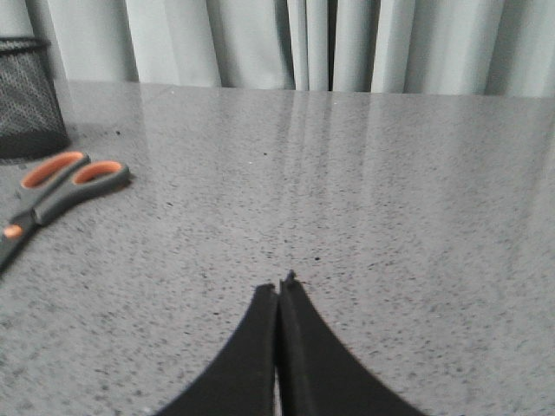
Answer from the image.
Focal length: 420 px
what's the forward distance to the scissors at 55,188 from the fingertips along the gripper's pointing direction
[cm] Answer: Roughly 21.2 centimetres ahead of the tips.
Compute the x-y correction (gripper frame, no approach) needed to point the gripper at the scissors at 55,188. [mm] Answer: Go 169 millimetres left and 36 millimetres down.
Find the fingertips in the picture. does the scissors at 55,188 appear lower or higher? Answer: The scissors at 55,188 is higher in the picture.
